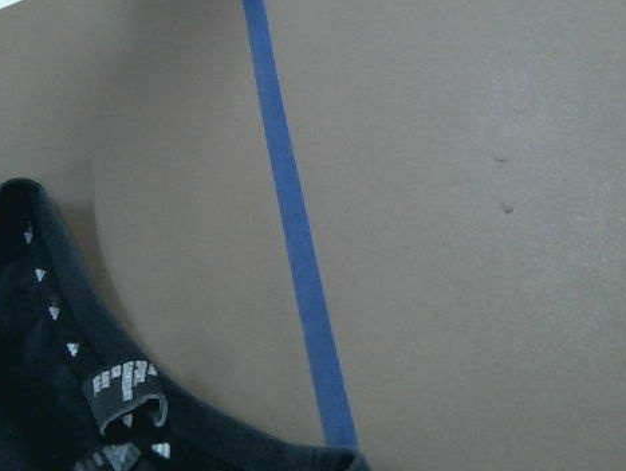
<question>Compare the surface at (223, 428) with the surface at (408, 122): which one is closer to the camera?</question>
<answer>surface at (223, 428)</answer>
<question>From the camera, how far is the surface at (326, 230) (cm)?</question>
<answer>23.1</answer>
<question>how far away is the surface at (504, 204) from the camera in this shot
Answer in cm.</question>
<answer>21.7</answer>
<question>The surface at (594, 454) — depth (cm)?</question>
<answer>17.2</answer>
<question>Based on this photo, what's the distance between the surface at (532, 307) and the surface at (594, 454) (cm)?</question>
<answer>4.7</answer>
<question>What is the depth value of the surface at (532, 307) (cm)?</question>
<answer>19.7</answer>
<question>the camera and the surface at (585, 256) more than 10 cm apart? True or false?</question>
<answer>true</answer>
